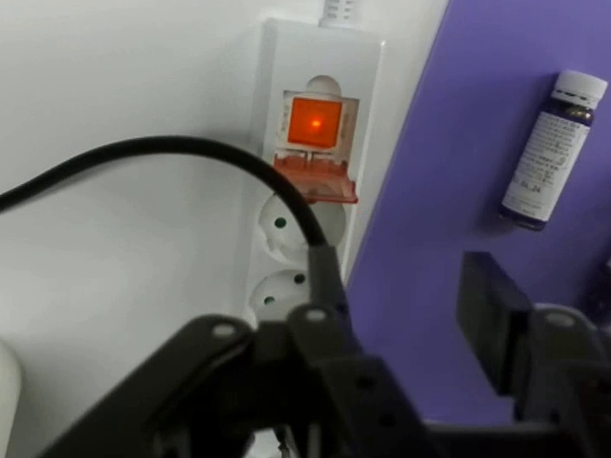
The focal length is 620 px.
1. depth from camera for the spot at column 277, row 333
0.130 m
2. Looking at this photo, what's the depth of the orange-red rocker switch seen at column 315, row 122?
0.269 m
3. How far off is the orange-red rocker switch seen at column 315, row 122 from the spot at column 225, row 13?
0.066 m
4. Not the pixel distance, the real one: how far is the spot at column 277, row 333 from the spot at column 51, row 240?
0.215 m
